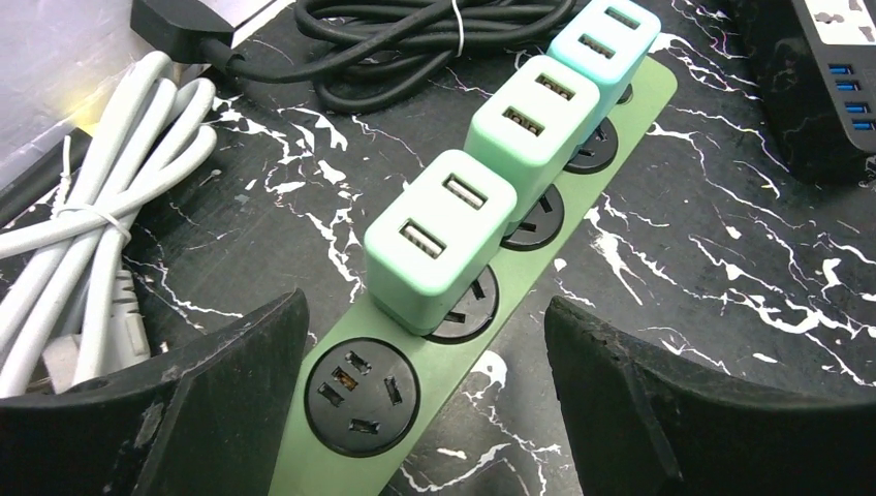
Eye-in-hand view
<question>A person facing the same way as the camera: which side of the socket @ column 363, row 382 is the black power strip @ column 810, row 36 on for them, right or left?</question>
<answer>Right.</answer>
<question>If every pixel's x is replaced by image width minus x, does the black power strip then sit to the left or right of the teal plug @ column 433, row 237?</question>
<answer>Left.</answer>
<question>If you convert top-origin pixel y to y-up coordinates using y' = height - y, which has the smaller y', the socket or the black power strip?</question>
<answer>The socket.</answer>
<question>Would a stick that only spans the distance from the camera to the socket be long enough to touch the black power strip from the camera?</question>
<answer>No.</answer>
